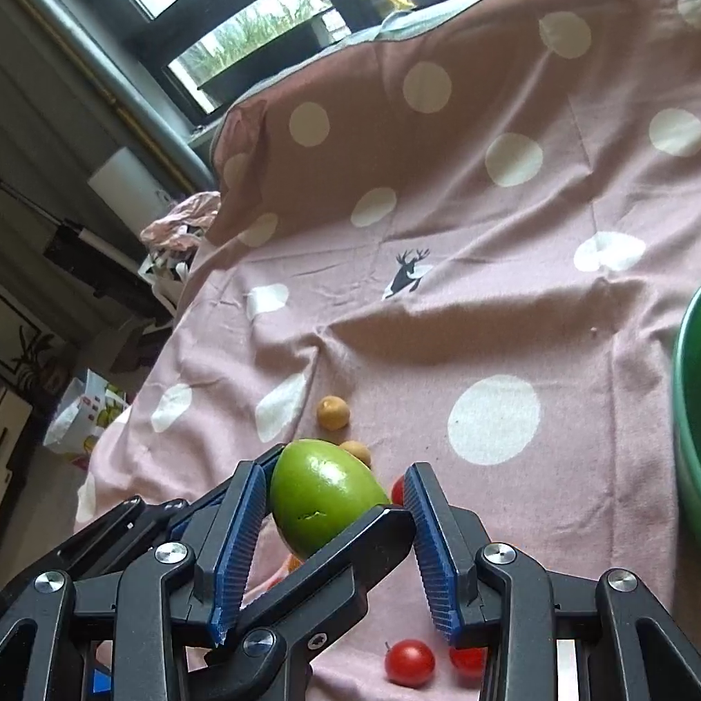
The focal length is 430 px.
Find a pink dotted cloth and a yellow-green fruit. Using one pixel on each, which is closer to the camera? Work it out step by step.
Pink dotted cloth: pixel (447, 306), depth ~ 32.2 cm
Yellow-green fruit: pixel (320, 490), depth ~ 11.1 cm
Compare the depths: 11.1 < 32.2
Closer to the camera: yellow-green fruit
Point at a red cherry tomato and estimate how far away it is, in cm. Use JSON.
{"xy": [408, 662], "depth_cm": 18.7}
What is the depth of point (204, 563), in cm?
7.4
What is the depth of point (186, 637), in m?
0.063
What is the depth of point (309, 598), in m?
0.082
